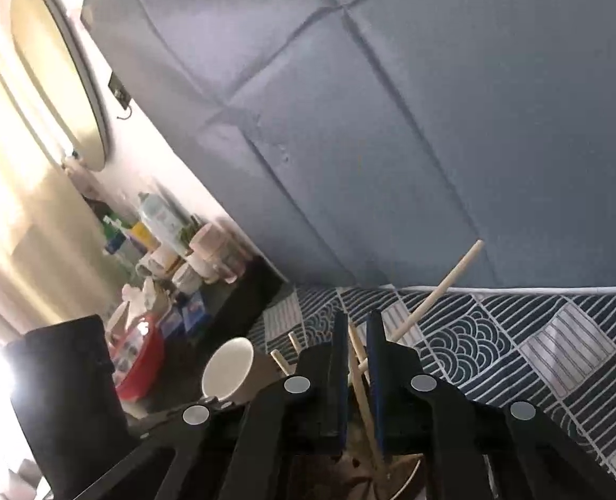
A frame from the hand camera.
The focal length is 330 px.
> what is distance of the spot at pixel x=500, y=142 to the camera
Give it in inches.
7.6 inches
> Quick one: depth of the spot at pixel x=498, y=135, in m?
0.188 meters
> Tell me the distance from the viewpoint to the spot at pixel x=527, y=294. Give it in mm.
291 millimeters
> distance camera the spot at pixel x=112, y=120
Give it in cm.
52.9 centimeters
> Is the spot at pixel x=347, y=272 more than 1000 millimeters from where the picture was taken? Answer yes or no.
No
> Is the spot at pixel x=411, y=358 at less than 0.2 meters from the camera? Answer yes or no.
Yes
